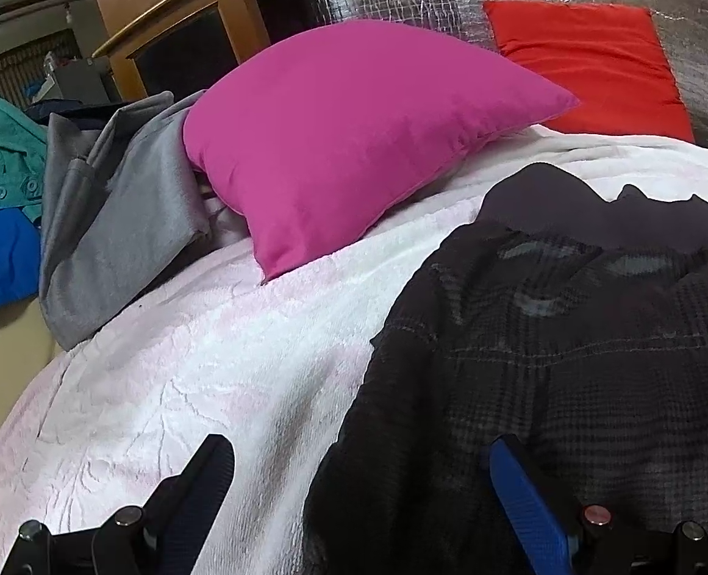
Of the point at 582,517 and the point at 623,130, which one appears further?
the point at 623,130

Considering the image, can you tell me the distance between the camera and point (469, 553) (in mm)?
89

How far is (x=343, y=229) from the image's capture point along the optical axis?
0.320 m

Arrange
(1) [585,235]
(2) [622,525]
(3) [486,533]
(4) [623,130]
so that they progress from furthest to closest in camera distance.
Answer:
1. (4) [623,130]
2. (1) [585,235]
3. (3) [486,533]
4. (2) [622,525]

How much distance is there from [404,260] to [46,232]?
1.503 feet

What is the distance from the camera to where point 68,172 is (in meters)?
0.392

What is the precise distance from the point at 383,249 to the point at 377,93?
0.512ft

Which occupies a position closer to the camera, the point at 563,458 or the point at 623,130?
the point at 563,458

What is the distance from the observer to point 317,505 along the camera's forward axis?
9.9 centimetres

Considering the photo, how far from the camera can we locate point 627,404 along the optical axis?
0.330 feet

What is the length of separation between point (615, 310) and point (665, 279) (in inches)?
1.83

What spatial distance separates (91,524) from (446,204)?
1.355 ft

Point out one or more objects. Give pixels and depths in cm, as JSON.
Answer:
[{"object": "bed", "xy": [213, 360], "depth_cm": 27.0}, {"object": "pink cushion", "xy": [354, 134], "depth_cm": 31.1}, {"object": "grey garment", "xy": [116, 225], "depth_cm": 41.1}, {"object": "dark plaid jacket", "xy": [604, 408], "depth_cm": 10.5}, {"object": "red cushion", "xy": [591, 67], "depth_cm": 51.2}]

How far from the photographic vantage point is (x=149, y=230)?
393mm

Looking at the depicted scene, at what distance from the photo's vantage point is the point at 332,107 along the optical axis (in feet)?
1.074

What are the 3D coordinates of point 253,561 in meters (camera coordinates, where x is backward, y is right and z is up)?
(-0.139, -0.049, -0.129)

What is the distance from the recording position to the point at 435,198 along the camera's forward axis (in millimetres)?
374

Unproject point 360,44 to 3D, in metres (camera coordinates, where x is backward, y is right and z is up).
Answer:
(-0.372, 0.006, 0.286)
